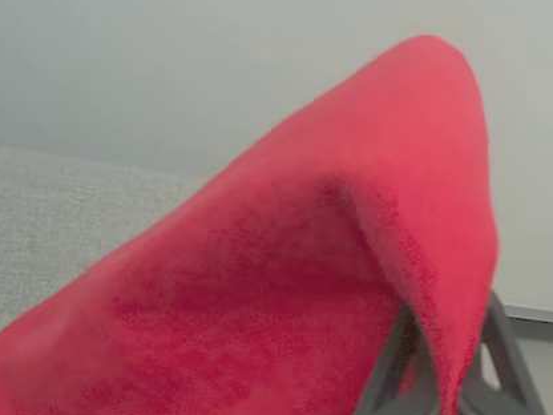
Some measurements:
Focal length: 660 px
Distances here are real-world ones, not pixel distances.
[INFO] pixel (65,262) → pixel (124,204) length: 5.9 centimetres.
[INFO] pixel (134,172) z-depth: 40.4 centimetres.
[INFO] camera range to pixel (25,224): 34.1 centimetres.
